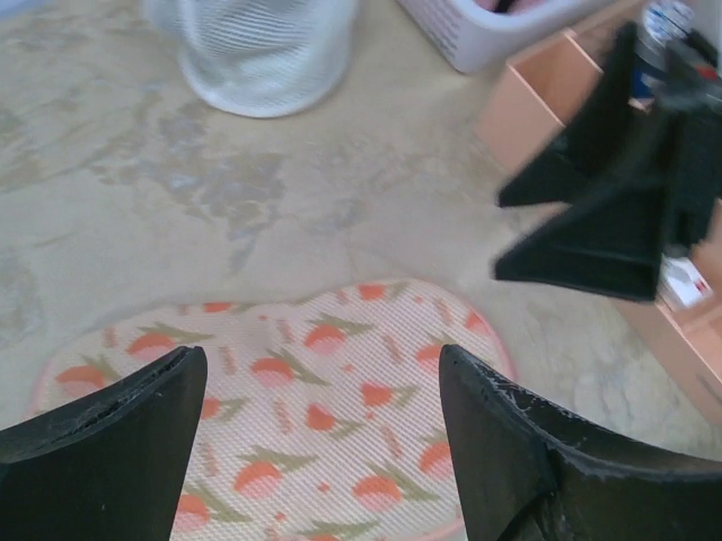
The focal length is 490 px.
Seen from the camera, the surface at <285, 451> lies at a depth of 31 cm.
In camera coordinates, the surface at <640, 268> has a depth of 24 cm.
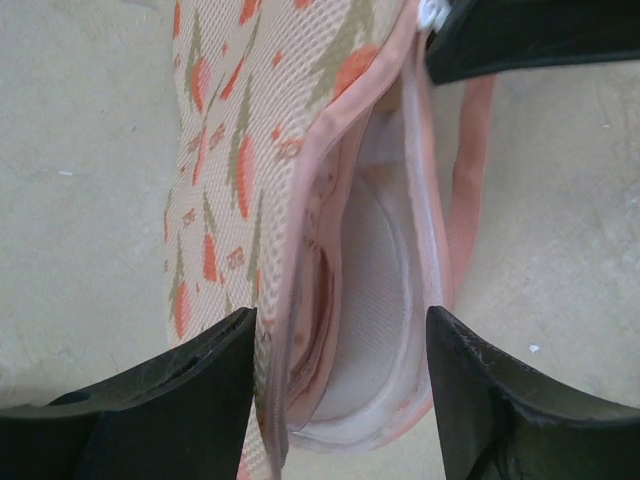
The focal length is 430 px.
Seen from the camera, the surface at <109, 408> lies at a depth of 7 cm.
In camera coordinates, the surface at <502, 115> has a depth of 25 cm.
